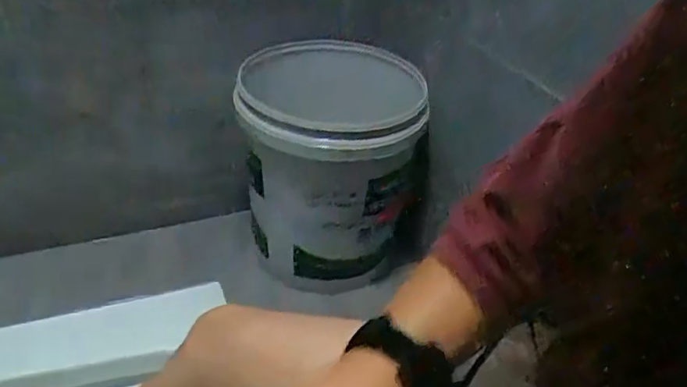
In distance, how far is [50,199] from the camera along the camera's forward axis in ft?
3.38

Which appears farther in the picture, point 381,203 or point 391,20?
point 391,20

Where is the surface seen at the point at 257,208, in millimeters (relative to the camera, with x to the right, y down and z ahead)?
(-163, 29, 1074)

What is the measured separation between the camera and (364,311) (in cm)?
117.8

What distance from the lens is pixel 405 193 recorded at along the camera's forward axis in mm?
1035

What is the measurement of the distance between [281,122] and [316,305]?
43.3 centimetres

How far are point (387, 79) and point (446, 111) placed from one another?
242 millimetres

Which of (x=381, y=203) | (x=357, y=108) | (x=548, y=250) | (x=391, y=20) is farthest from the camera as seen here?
(x=357, y=108)

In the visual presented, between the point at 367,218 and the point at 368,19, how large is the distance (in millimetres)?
394

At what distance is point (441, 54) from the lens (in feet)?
3.03

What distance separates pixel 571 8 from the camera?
86.2 cm

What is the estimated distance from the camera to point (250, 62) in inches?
42.50

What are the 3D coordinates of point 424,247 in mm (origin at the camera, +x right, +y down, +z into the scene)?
(163, 109, 1144)

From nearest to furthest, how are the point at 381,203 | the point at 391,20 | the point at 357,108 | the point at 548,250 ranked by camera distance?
the point at 548,250 < the point at 381,203 < the point at 391,20 < the point at 357,108

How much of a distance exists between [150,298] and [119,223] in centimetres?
19.4

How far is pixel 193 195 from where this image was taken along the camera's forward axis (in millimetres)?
1197

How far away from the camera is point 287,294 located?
1155mm

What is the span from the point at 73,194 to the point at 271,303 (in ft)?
1.41

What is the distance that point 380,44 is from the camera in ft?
4.00

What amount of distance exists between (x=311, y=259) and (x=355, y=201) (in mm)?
158

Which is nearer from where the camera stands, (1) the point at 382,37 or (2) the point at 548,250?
(2) the point at 548,250

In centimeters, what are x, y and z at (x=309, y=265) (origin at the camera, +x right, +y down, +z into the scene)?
(-6.5, 13.7, 108.0)

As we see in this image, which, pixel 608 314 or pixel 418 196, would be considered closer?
pixel 608 314
